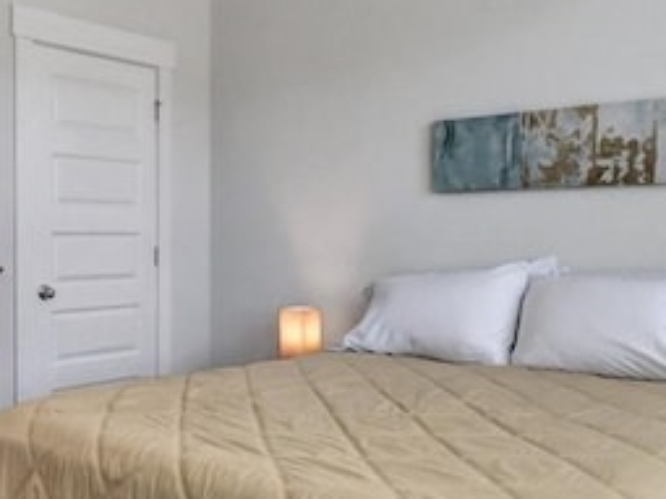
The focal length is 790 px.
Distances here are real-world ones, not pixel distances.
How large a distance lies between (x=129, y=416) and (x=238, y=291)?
2379 mm

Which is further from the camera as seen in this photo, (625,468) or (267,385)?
(267,385)

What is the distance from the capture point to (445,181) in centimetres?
351

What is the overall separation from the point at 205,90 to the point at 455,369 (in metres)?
2.26

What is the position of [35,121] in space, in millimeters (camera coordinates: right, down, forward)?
(-1340, -578, 3342)

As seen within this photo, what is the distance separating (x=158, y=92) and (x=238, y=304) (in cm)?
120

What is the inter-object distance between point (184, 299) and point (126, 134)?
0.94 metres

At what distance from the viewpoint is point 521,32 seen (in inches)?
132

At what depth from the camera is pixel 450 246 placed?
3.52 meters

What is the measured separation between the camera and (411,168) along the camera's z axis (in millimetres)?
3638

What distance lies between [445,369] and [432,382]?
0.90 feet

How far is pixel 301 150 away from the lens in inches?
156

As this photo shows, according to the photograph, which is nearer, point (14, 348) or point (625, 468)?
point (625, 468)

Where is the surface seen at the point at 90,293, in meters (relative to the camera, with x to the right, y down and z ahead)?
(-1.18, 0.22, 3.66)

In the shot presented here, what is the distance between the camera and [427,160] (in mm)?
3588

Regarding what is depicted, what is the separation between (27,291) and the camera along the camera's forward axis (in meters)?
3.32

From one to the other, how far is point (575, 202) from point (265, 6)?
1.87m

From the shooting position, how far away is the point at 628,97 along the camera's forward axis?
3.12 m

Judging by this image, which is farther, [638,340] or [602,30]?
[602,30]

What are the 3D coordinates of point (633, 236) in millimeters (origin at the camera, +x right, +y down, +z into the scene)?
(1054, -51, 3121)

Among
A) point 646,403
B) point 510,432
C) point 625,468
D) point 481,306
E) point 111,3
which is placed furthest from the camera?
point 111,3

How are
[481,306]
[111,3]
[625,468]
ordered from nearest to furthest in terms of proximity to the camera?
[625,468]
[481,306]
[111,3]

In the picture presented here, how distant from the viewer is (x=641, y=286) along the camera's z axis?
276 centimetres
